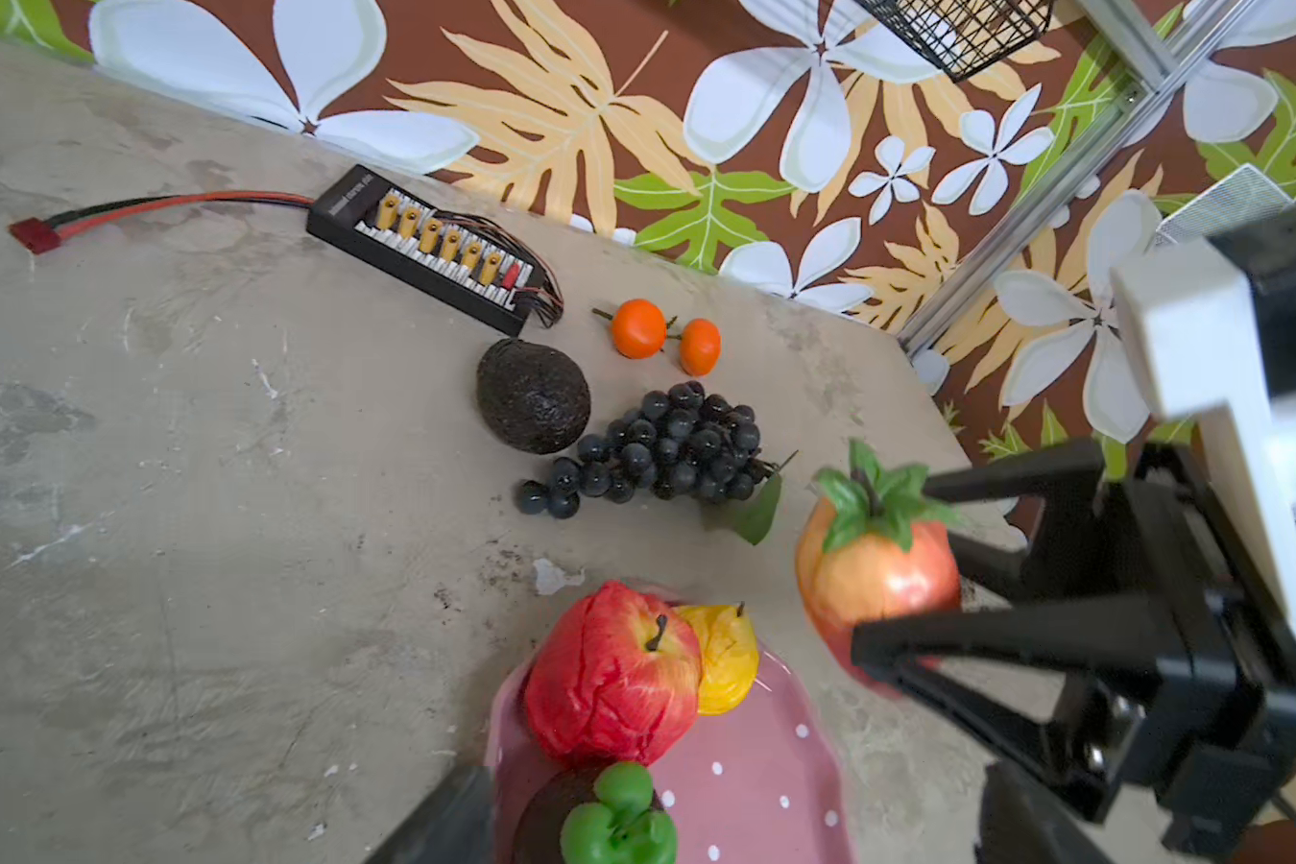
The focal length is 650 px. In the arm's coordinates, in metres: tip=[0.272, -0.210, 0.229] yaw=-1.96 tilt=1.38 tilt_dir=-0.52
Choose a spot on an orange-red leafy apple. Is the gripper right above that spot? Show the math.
Orange-red leafy apple: pixel (876, 565)
Where the gripper would land: below the picture
Error right in the picture ≈ 0.062 m
Error up in the picture ≈ 0.082 m
Picture right, in the arm's axes = (cos(yaw), sin(yaw)) = (cos(-1.96), sin(-1.96)) = (-0.379, -0.925)
Picture up, in the arm's axes = (-sin(yaw), cos(yaw)) = (0.925, -0.379)
Move = error right × picture right + error up × picture up = 0.062 × (-0.379, -0.925) + 0.082 × (0.925, -0.379) = (0.052, -0.088) m
Goal = tip + move = (0.272, -0.210) + (0.052, -0.088) = (0.324, -0.298) m
Length of the move = √(0.052² + (-0.088)²) = 0.102 m
Lined up (within 0.02 m)? 0.102 ≥ 0.02, so no
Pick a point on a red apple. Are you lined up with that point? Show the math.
Red apple: pixel (612, 677)
Where the gripper would land: below the picture
Error right in the picture ≈ 0.033 m
Error up in the picture ≈ 0.098 m
Picture right, in the arm's axes = (cos(yaw), sin(yaw)) = (cos(-1.96), sin(-1.96)) = (-0.379, -0.925)
Picture up, in the arm's axes = (-sin(yaw), cos(yaw)) = (0.925, -0.379)
Move = error right × picture right + error up × picture up = 0.033 × (-0.379, -0.925) + 0.098 × (0.925, -0.379) = (0.078, -0.068) m
Goal = tip + move = (0.272, -0.210) + (0.078, -0.068) = (0.350, -0.278) m
Length of the move = √(0.078² + (-0.068)²) = 0.103 m
Lined up (within 0.02 m)? 0.103 ≥ 0.02, so no
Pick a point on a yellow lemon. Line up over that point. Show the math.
Yellow lemon: pixel (723, 656)
Where the gripper would land: below the picture
Error right in the picture ≈ 0.095 m
Error up in the picture ≈ 0.136 m
Picture right, in the arm's axes = (cos(yaw), sin(yaw)) = (cos(-1.96), sin(-1.96)) = (-0.379, -0.925)
Picture up, in the arm's axes = (-sin(yaw), cos(yaw)) = (0.925, -0.379)
Move = error right × picture right + error up × picture up = 0.095 × (-0.379, -0.925) + 0.136 × (0.925, -0.379) = (0.090, -0.139) m
Goal = tip + move = (0.272, -0.210) + (0.090, -0.139) = (0.362, -0.349) m
Length of the move = √(0.090² + (-0.139)²) = 0.166 m
Lined up before moving (within 0.02 m)? 0.166 ≥ 0.02, so no
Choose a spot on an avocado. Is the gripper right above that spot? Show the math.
Avocado: pixel (532, 397)
Where the gripper would land: below the picture
Error right in the picture ≈ -0.029 m
Error up in the picture ≈ 0.245 m
Picture right, in the arm's axes = (cos(yaw), sin(yaw)) = (cos(-1.96), sin(-1.96)) = (-0.379, -0.925)
Picture up, in the arm's axes = (-sin(yaw), cos(yaw)) = (0.925, -0.379)
Move = error right × picture right + error up × picture up = -0.029 × (-0.379, -0.925) + 0.245 × (0.925, -0.379) = (0.238, -0.066) m
Goal = tip + move = (0.272, -0.210) + (0.238, -0.066) = (0.510, -0.276) m
Length of the move = √(0.238² + (-0.066)²) = 0.247 m
Lined up (within 0.02 m)? 0.247 ≥ 0.02, so no
